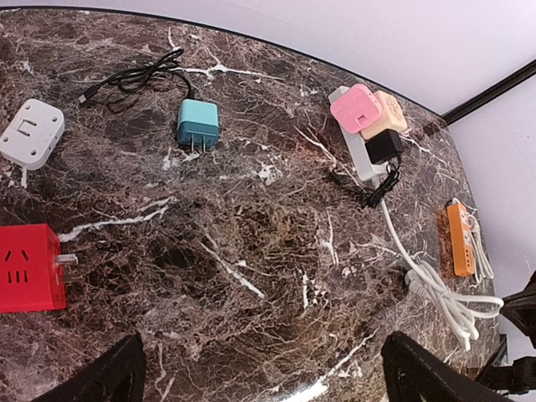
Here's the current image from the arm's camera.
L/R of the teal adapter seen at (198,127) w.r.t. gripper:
left
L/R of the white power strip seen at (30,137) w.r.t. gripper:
left
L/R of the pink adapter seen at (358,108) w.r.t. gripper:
right
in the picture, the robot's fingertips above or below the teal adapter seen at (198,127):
below
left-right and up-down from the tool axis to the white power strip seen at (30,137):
left by 217 millimeters / up by 59 millimeters
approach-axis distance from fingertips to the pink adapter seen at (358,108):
333 millimeters
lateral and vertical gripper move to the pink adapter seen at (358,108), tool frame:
right by 132 millimeters / up by 55 millimeters
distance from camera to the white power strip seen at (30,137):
203 millimeters
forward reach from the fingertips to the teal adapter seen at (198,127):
226 millimeters
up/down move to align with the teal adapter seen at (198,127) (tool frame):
up by 42 millimeters
